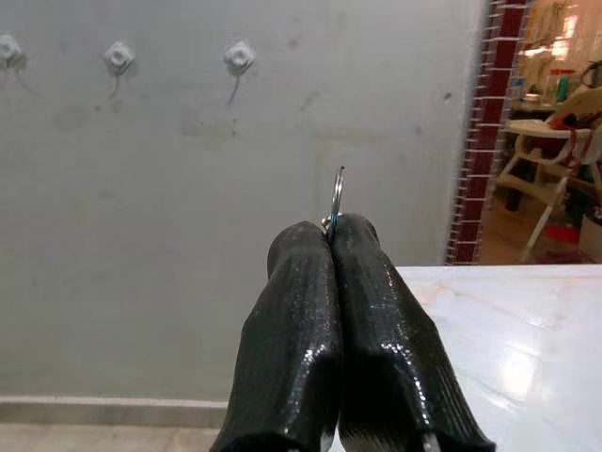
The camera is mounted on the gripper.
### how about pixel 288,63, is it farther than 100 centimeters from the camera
No

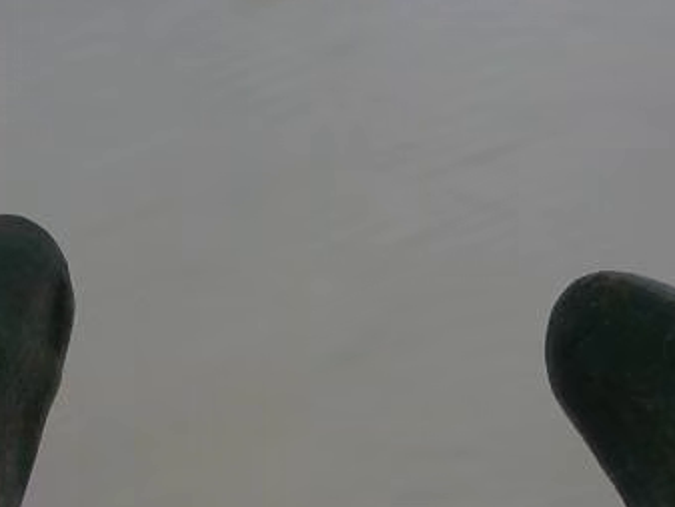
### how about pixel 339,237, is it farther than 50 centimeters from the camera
No

